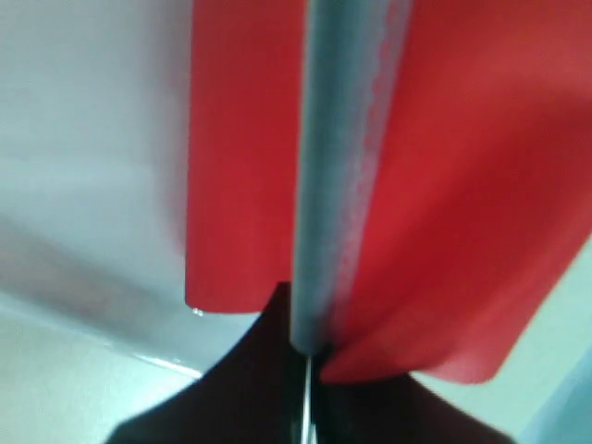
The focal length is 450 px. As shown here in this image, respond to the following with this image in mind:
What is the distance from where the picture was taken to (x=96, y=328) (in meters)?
0.155

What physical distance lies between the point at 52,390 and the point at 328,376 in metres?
0.128

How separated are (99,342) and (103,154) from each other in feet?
0.238

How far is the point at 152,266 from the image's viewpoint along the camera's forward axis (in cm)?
15.2

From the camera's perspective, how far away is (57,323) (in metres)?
0.146

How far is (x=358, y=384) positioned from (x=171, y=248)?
0.313 feet

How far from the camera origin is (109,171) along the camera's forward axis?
127mm

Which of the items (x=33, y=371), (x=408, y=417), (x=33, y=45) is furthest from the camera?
(x=33, y=371)

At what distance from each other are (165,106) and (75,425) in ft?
0.428

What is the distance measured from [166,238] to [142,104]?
0.046m

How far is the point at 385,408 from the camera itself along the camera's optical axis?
6.4 cm

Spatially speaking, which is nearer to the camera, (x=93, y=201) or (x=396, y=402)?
(x=396, y=402)

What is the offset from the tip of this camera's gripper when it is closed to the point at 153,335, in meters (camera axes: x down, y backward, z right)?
(0.015, -0.049, -0.054)

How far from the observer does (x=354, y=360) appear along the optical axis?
81 millimetres

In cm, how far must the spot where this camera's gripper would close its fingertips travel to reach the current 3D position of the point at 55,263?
7.5

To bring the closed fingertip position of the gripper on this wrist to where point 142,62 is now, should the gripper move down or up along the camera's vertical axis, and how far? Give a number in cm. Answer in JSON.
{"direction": "up", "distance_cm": 6.9}

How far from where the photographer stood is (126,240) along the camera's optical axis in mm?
141

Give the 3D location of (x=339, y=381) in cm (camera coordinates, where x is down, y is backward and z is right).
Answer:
(2.8, -7.3, 0.7)

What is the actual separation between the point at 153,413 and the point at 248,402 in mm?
13

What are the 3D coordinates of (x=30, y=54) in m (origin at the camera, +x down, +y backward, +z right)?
(-0.033, -0.103, -0.059)

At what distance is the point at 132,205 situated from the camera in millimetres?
136

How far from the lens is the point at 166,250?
15.1cm

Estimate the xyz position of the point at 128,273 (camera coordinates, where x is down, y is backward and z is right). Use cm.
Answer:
(2.3, -14.8, -5.4)

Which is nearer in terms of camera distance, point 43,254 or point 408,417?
point 408,417

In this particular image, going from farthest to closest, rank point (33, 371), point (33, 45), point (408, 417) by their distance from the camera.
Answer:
1. point (33, 371)
2. point (33, 45)
3. point (408, 417)

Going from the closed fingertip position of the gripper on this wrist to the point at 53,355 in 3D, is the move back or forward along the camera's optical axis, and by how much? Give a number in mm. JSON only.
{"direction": "forward", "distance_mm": 31}

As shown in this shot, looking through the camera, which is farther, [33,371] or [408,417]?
[33,371]
